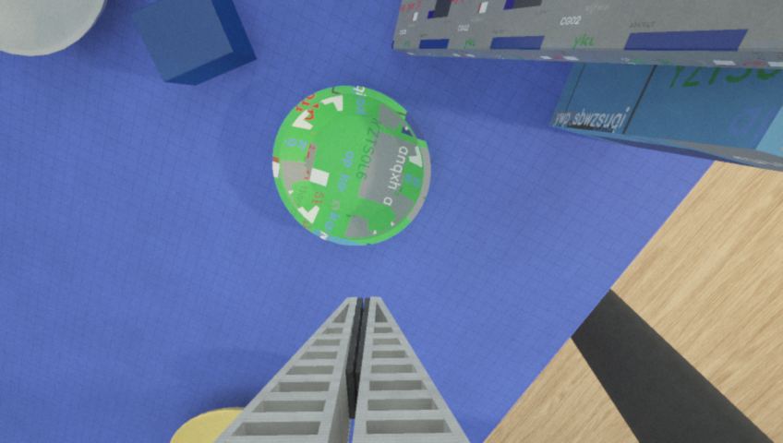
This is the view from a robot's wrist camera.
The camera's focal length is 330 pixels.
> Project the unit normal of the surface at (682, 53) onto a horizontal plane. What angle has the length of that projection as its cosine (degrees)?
~1°
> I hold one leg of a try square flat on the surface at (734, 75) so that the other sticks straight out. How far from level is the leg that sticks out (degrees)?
~0°
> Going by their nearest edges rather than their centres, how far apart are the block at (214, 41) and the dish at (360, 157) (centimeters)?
~4.1 cm
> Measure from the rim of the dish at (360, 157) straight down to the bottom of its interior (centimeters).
~1.5 cm
